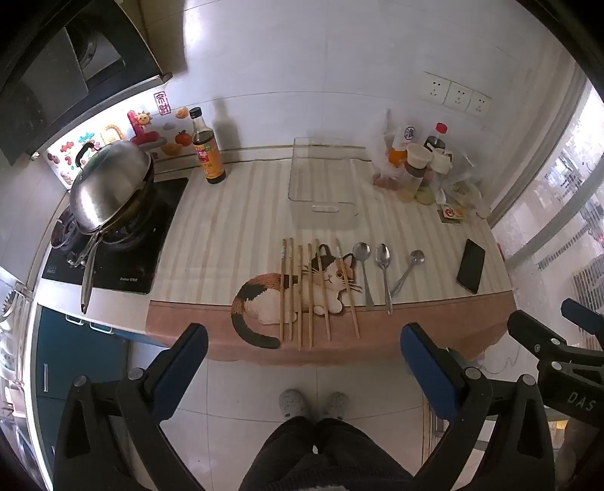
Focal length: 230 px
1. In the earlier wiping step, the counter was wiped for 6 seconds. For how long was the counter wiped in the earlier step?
The counter was wiped for 6 seconds.
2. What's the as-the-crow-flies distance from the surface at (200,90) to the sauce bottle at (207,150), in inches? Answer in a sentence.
The real-world distance between the surface at (200,90) and the sauce bottle at (207,150) is approximately 7.2 in.
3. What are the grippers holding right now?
The grippers aren't holding anything.
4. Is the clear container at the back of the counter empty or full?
The clear container looks empty.
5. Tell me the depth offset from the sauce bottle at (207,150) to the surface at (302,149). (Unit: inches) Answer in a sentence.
Behind the sauce bottle at (207,150), at a greater camera distance, sits the surface at (302,149), by 5.3 in.
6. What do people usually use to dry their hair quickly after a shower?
A hair dryer
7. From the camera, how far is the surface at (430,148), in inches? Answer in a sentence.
The depth of the surface at (430,148) is 19.6 in.
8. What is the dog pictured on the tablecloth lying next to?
The animal pictured on the tablecloth is a cat, not a dog.
